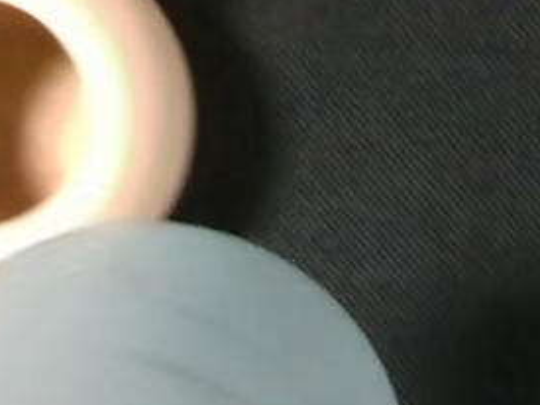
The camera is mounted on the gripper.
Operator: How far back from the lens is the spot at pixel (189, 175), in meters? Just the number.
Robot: 0.32
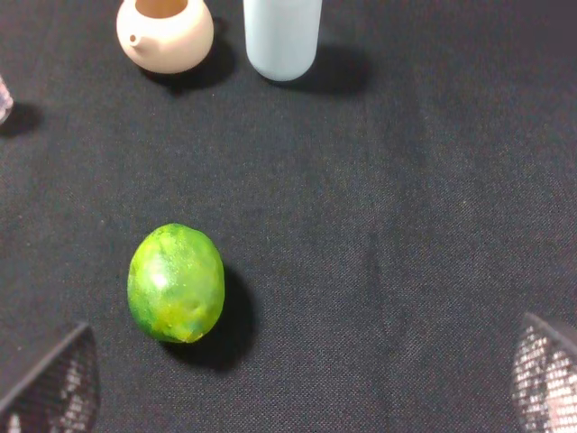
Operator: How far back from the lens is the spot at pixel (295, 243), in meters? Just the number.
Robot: 0.43
